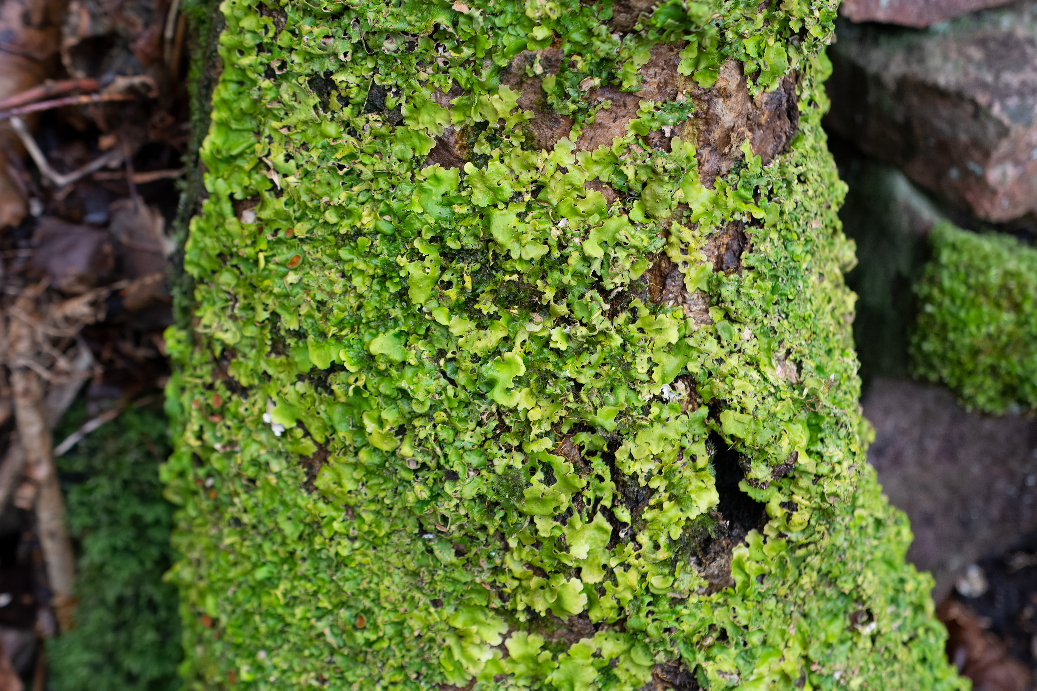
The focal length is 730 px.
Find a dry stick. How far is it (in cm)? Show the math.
Location: (41, 462)
Opposite edges: (23, 291), (66, 630)
Size in the image = sqrt((66 - 23)**2 + (630 - 291)**2) = 342 px
Physical size ~ 17.0 cm
Distance from the camera = focal length * physical size / size in the image = 730 * 17.0 / 342 = 36.3 cm
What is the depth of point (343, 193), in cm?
21.8
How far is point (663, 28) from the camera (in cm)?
19.2
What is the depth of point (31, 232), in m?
0.349
